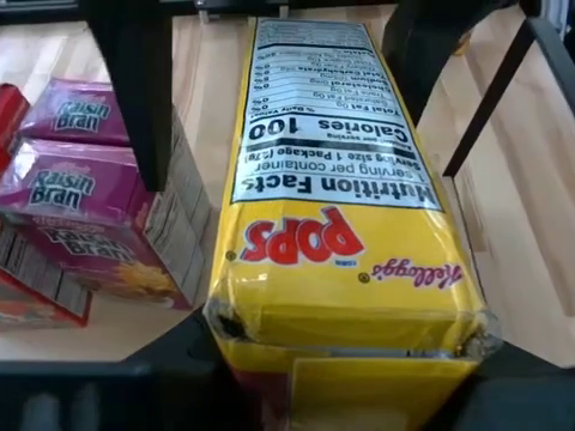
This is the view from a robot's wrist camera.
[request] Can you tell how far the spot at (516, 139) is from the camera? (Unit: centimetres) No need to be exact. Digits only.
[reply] 39
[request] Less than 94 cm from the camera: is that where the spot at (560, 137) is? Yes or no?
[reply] Yes
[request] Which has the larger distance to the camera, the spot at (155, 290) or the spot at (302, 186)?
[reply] spot at (155, 290)
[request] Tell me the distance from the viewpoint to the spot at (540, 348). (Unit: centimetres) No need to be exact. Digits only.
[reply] 28
